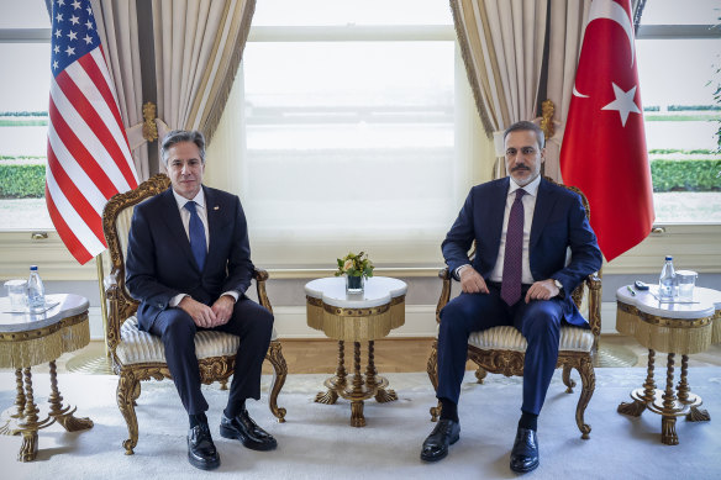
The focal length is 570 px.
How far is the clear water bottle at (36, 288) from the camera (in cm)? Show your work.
Opposite edges: (35, 265), (37, 312)
True size ≈ 22.5 cm
Size in pixels = √((37 - 35)² + (312 - 265)²) = 47 px
Depth = focal length × true size / size in pixels = 570 × 22.5 / 47 = 272.9 cm
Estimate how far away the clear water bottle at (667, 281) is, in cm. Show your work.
Opposite edges: (667, 255), (667, 301)
True size ≈ 22.1 cm
Size in pixels = 301 - 255 = 46 px
Depth = focal length × true size / size in pixels = 570 × 22.1 / 46 = 273.8 cm
